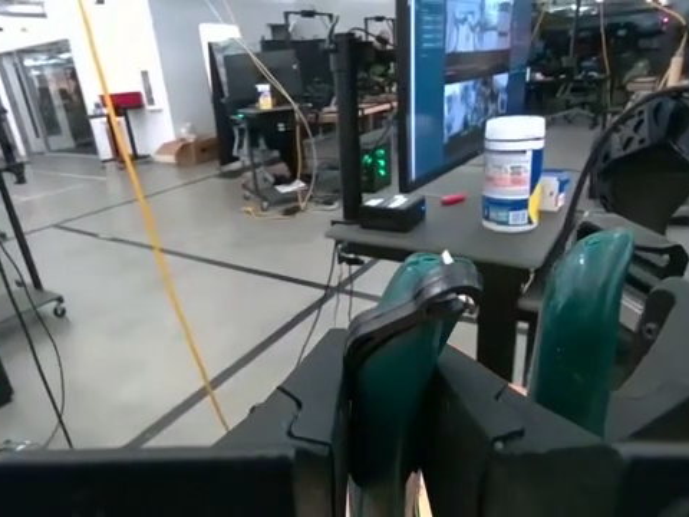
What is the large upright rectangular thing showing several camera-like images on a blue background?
It is a monitor screen.
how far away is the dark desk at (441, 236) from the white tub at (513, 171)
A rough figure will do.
19 centimeters
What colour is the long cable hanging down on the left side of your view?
The long cable on the left is yellow-orange.
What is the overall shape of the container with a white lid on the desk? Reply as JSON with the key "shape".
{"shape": "cylindrical"}
